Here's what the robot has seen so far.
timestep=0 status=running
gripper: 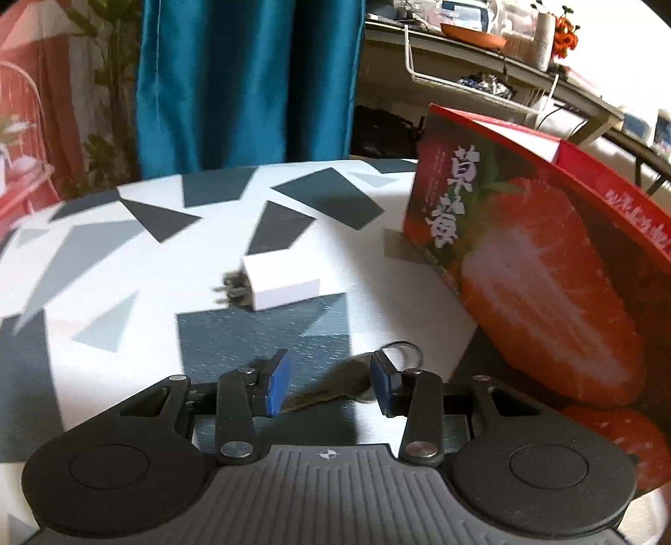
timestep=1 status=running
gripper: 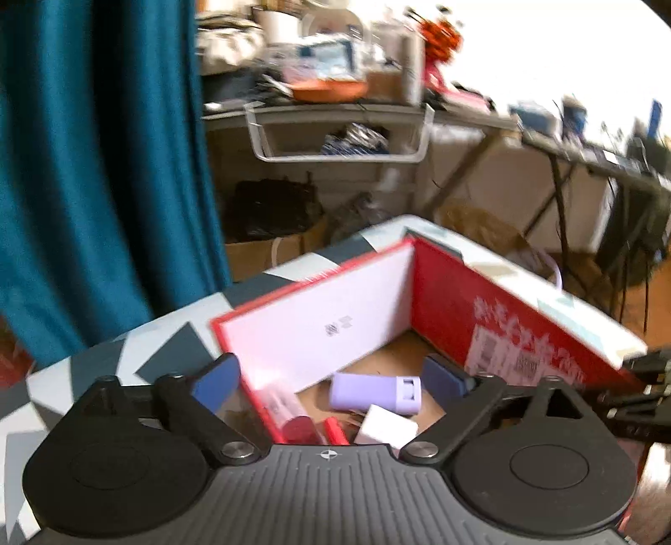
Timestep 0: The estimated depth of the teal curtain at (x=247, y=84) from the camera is 323 mm.
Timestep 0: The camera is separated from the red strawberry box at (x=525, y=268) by 160 mm.
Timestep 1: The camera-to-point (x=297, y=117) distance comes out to 529 mm.
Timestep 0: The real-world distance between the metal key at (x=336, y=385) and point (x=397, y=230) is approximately 179 mm.
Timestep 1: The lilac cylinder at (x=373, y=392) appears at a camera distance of 272 mm.
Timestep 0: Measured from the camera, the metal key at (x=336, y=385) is 165 mm away.
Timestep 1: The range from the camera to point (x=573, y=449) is 47 mm.
